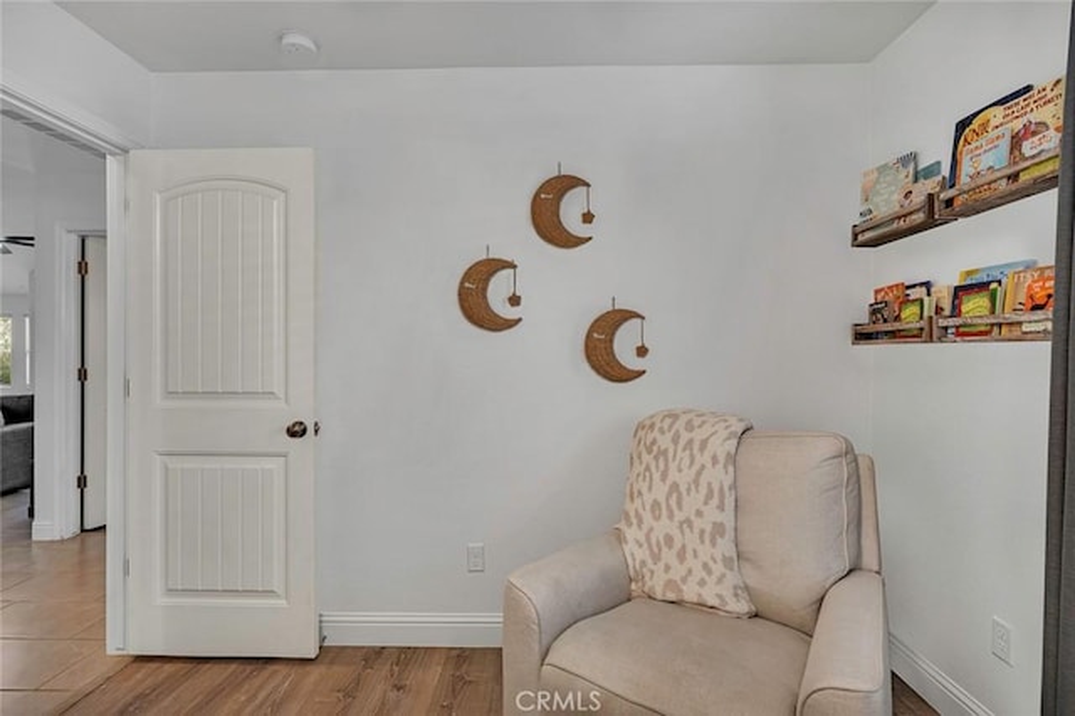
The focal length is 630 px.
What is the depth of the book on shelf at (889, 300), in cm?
236.1
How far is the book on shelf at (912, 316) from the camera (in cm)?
222.6
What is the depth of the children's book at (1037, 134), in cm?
164.5
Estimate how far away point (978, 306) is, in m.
1.902
